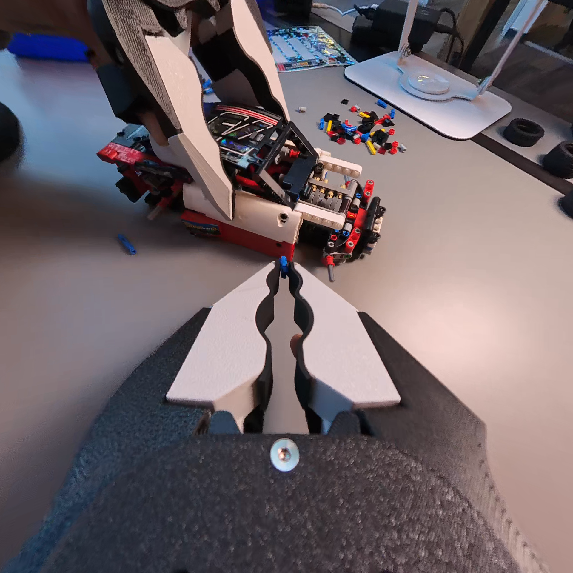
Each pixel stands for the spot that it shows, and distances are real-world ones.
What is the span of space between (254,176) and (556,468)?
0.274 meters

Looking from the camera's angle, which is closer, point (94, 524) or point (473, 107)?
point (94, 524)

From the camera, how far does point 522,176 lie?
0.293 m

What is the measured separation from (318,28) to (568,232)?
0.545 metres

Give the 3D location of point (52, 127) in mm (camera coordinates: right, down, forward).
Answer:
(-270, -184, 278)

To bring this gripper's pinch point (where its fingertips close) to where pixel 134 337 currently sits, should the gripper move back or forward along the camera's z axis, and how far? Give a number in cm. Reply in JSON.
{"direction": "forward", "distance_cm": 2.3}

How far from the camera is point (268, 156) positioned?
171 mm

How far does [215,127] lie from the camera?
183 millimetres

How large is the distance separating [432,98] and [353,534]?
0.488 meters

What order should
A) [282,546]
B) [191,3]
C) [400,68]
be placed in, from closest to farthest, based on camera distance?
[282,546] → [191,3] → [400,68]

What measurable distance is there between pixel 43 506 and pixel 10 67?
0.525m

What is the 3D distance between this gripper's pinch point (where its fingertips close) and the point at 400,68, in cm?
45.8

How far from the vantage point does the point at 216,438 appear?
52 mm

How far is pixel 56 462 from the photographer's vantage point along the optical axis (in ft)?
0.458

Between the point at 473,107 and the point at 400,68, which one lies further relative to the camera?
the point at 400,68

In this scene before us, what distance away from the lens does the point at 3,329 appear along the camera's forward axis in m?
0.172

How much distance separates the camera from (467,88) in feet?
1.239

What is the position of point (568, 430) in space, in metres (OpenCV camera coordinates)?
(0.194, 0.099, 0.165)

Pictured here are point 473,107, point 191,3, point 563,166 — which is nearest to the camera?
point 191,3

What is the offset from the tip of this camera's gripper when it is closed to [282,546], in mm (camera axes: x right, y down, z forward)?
(-1, 56, -114)

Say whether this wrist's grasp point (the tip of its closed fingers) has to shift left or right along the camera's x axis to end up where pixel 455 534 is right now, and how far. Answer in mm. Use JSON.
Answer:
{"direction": "right", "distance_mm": 28}

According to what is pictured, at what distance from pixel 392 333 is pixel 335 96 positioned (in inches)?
13.95

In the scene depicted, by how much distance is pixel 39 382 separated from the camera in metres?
0.158

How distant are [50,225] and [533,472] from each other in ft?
1.348

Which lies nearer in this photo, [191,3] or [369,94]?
[191,3]

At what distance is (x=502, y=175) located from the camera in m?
0.291

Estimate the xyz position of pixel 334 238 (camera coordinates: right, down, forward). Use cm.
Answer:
(3.9, -3.9, 19.5)
